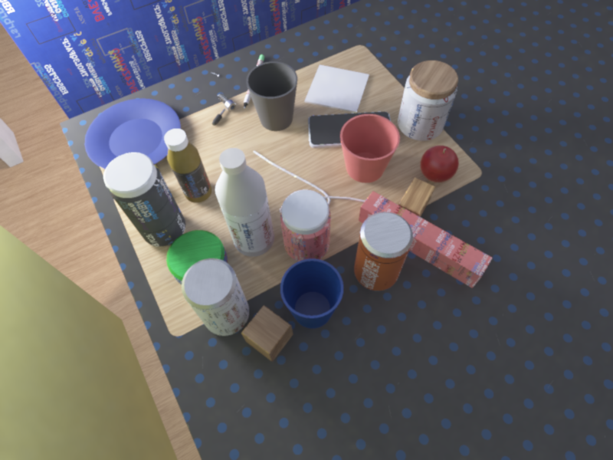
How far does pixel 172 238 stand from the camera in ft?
2.225

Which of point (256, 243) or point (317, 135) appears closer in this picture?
point (256, 243)

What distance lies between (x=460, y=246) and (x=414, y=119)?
0.236 meters

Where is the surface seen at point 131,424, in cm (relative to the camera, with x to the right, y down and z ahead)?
(-43.3, 48.0, 109.6)

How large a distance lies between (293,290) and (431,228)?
222 mm

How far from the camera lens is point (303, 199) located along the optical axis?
604 millimetres

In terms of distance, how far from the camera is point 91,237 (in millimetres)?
1690

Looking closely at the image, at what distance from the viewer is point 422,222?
653mm

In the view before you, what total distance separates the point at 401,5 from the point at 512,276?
64.0cm

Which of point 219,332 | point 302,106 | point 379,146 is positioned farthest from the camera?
point 302,106

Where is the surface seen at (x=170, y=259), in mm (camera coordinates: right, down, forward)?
(-197, 43, 643)

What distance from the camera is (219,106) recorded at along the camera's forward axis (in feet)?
2.729

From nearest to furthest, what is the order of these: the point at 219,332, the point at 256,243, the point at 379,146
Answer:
1. the point at 219,332
2. the point at 256,243
3. the point at 379,146

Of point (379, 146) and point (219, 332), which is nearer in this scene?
point (219, 332)

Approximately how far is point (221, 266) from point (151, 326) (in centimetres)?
17.5

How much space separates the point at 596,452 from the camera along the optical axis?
1.782ft

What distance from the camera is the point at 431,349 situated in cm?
60.8

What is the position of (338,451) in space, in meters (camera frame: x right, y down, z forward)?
(0.039, 0.275, 0.550)

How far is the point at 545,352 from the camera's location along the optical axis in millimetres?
602

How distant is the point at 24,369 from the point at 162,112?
0.498 metres

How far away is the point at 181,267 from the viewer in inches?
25.04

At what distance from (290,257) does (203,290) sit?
18.4 centimetres
